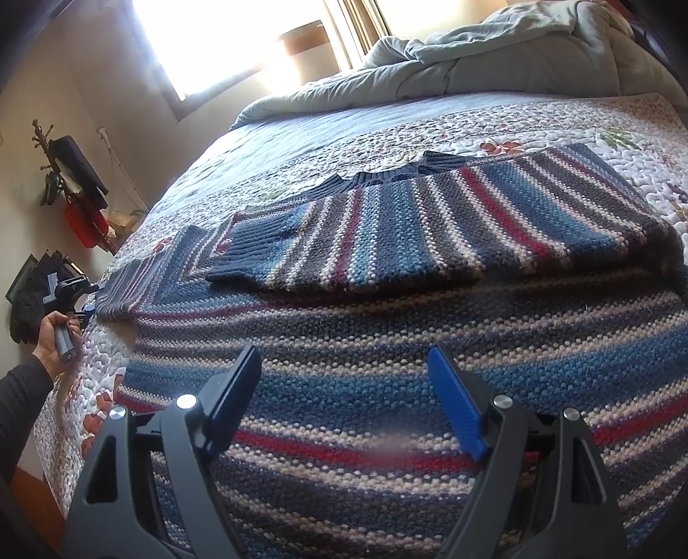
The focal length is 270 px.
(1) I'd like to know which is nearer the camera: the surface at column 182, row 164 or the surface at column 516, row 188.
Solution: The surface at column 516, row 188.
(2) Let me know the depth of the surface at column 268, row 72. Give it in centimeters.
Solution: 136.0 cm.
(3) What is the direct line distance between the surface at column 474, row 473 and the surface at column 314, row 344? Give it in centimeters.
Solution: 11.0 cm.
